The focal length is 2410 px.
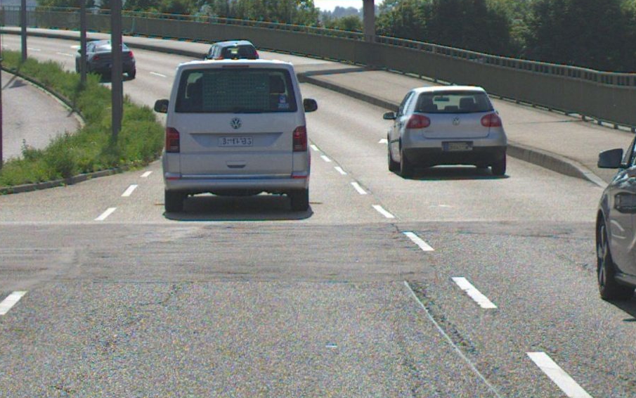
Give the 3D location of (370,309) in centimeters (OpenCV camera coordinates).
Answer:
(36, 74, 1640)

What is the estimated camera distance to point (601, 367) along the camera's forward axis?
1309 cm

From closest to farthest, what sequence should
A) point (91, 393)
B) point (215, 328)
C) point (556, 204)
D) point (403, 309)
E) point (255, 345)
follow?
point (91, 393) < point (255, 345) < point (215, 328) < point (403, 309) < point (556, 204)

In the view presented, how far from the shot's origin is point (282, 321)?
15692 mm

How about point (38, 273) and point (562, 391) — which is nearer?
point (562, 391)

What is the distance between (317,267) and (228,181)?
31.1 ft

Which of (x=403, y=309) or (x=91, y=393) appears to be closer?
(x=91, y=393)

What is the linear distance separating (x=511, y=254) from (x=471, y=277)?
2.22 meters

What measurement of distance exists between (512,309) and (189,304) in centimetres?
228

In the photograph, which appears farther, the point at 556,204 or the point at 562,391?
the point at 556,204

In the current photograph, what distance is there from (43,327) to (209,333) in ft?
3.77

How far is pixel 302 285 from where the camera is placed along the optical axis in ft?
59.7

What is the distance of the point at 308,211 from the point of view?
90.2 feet

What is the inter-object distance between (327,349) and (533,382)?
1863 millimetres

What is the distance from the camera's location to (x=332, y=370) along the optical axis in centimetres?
1345

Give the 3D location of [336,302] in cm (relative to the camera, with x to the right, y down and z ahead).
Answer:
(13, 73, 1703)

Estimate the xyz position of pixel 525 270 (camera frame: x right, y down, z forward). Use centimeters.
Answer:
(167, 57, 1941)

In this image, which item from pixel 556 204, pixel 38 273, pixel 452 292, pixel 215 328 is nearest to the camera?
pixel 215 328

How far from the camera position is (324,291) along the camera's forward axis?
1794 cm

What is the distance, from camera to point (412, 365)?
13313 mm

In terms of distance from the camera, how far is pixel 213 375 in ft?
42.1

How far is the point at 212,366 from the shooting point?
13223 mm

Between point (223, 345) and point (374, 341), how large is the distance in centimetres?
92
